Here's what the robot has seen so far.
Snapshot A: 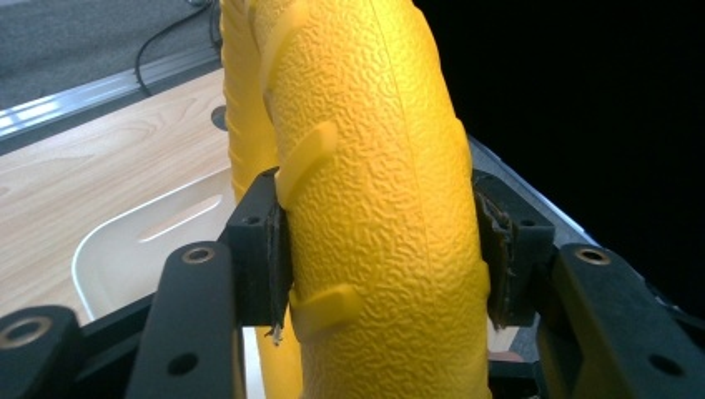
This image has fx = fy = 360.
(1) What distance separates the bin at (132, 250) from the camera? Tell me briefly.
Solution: It's about 312 millimetres away.
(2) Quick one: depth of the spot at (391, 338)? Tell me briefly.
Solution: It's roughly 73 millimetres from the lens.
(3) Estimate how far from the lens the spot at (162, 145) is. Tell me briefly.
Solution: Somewhere near 470 millimetres.
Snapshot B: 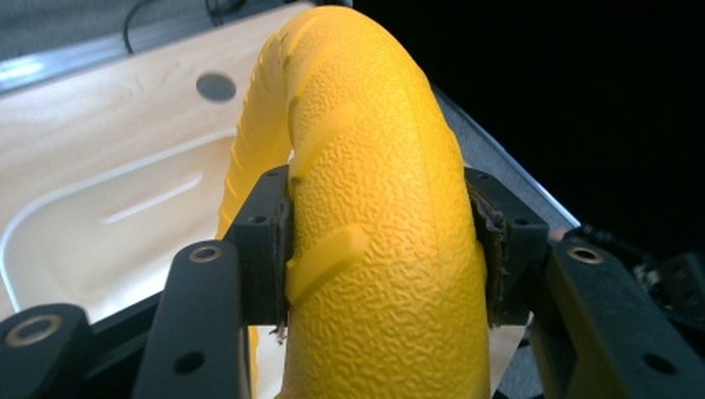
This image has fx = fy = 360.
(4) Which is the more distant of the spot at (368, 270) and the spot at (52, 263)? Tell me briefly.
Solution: Farther: the spot at (52, 263)
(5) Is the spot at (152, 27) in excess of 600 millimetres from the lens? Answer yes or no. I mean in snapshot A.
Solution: Yes
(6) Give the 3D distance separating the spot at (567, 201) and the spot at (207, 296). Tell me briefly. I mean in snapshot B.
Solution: Approximately 1490 millimetres.
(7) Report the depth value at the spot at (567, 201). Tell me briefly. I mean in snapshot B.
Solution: Around 1308 millimetres.
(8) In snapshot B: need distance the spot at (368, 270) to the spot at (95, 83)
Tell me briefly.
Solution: My estimate is 470 millimetres.
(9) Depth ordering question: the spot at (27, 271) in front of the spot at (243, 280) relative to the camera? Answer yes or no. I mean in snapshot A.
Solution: No
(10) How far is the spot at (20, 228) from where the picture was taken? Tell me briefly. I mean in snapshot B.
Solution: 204 millimetres, roughly.
